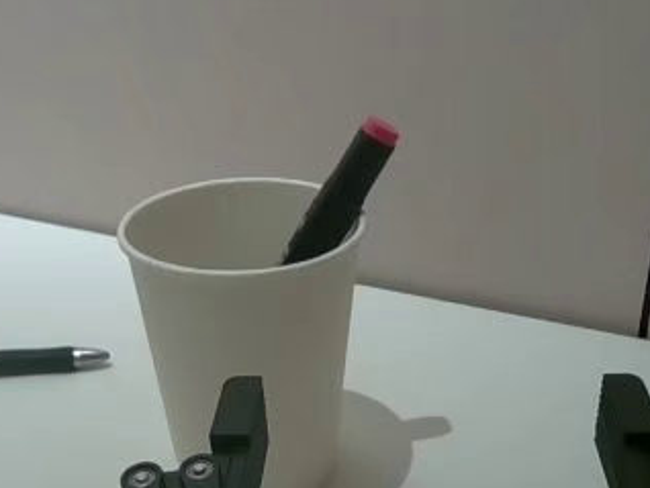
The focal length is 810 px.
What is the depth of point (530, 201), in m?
0.436
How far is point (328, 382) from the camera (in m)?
0.296
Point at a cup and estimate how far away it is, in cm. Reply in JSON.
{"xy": [225, 311], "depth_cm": 25.5}
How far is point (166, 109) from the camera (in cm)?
49.8
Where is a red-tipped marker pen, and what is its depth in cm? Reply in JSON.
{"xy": [334, 209], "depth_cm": 29.0}
